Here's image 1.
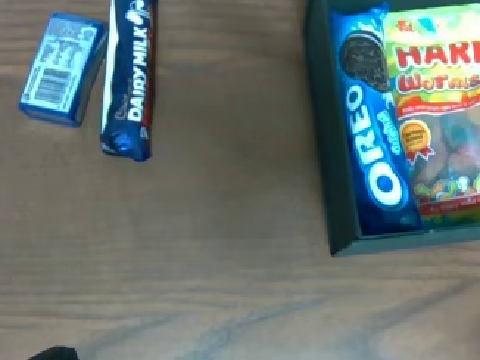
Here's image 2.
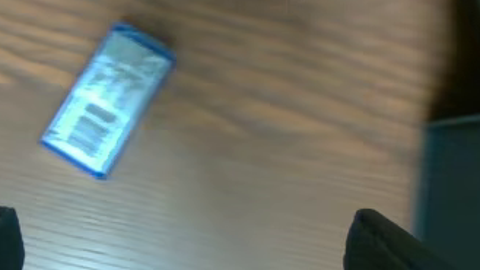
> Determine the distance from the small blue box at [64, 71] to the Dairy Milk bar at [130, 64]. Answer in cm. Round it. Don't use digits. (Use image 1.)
Five centimetres.
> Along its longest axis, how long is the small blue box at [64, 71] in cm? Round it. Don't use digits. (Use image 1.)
Eight centimetres.
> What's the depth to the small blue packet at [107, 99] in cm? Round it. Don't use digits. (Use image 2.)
Twenty-five centimetres.
